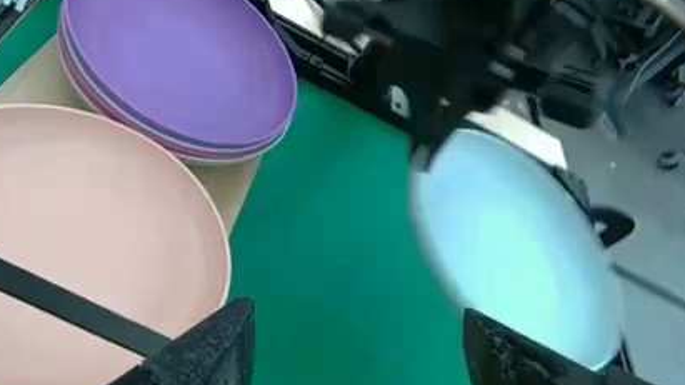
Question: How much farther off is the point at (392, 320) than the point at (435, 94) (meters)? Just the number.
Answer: 0.149

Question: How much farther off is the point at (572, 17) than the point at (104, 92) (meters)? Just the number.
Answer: 2.379

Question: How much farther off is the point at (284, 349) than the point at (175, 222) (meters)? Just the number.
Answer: 0.090

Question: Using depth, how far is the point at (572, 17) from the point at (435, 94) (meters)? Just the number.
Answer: 2.707

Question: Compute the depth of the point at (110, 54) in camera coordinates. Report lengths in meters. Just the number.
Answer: 0.380

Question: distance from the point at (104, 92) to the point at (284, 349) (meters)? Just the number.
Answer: 0.232

